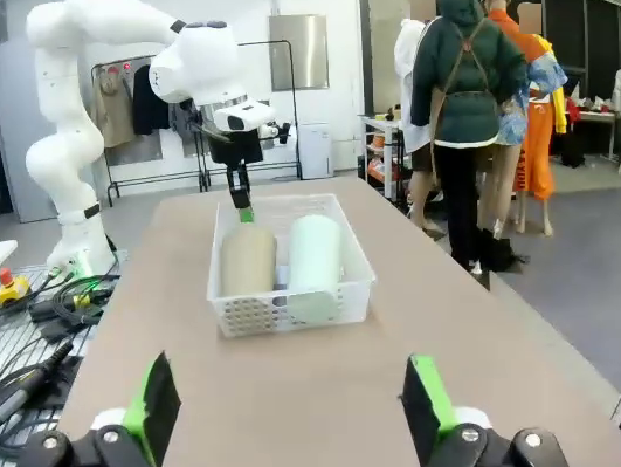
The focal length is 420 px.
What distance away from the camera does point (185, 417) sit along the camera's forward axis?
0.41 m

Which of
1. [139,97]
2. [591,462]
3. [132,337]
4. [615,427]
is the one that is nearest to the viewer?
[591,462]

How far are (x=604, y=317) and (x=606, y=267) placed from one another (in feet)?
2.04

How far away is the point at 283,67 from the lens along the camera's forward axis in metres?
3.85

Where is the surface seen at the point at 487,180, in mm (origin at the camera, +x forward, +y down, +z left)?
(2289, -304, -1014)

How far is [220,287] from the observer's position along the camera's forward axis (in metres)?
0.54

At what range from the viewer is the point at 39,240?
10.766 ft

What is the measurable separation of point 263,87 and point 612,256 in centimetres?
328.8

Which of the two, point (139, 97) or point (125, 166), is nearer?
point (139, 97)

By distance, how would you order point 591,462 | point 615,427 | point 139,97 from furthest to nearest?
point 139,97 → point 615,427 → point 591,462

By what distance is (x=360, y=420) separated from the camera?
40.1 cm

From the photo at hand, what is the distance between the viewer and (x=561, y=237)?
264.6cm

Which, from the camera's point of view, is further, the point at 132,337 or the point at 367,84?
the point at 367,84

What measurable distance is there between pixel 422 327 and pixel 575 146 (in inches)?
187.63

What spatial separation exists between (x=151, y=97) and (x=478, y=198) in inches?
117.33

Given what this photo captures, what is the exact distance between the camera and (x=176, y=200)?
3.691 feet

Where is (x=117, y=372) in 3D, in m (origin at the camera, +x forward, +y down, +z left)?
(0.478, 0.175, 0.242)

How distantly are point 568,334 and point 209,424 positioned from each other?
1.87 metres

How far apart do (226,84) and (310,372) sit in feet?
1.39

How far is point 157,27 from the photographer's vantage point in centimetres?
68.8

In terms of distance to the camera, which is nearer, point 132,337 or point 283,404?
point 283,404

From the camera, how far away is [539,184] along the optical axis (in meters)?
2.55

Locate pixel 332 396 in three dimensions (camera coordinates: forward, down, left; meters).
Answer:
(0.439, 0.176, -0.025)
